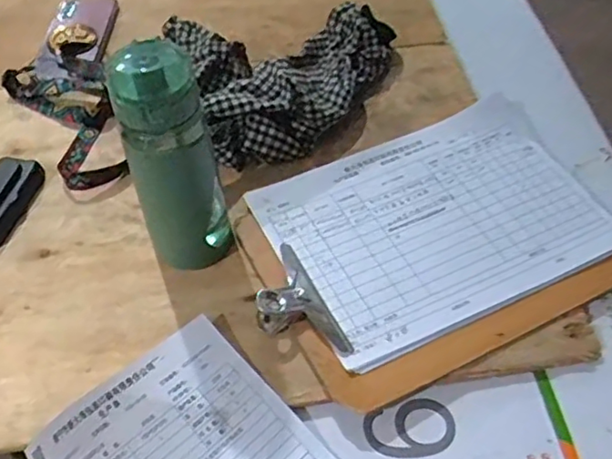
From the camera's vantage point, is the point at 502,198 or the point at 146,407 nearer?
the point at 146,407

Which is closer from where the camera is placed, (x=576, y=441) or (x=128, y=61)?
(x=128, y=61)

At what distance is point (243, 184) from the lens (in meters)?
0.63

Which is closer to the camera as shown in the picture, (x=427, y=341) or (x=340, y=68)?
(x=427, y=341)

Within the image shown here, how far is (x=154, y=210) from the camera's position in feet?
1.68

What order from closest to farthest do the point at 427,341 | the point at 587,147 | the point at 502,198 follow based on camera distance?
the point at 427,341 → the point at 502,198 → the point at 587,147

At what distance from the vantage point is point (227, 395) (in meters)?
0.49

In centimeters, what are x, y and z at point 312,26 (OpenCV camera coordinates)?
(0.9, -25.9, 80.2)

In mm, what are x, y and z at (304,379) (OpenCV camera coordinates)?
(-1, 120, 503)

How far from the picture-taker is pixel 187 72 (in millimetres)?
436

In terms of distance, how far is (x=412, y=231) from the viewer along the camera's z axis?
0.58 meters

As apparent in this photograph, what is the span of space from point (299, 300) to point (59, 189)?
286 mm

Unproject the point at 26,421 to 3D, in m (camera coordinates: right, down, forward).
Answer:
(-0.219, 0.151, 0.485)

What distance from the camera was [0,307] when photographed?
21.73 inches

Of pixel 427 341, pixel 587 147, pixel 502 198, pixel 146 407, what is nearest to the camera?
pixel 146 407

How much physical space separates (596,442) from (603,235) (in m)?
0.19

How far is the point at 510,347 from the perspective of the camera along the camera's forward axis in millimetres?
517

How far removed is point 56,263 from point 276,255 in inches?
8.12

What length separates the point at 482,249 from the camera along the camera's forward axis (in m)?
0.57

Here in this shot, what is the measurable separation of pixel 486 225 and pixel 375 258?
109mm

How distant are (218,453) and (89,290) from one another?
7.66 inches

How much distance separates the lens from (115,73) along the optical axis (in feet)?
1.38

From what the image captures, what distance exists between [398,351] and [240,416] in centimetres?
13.5
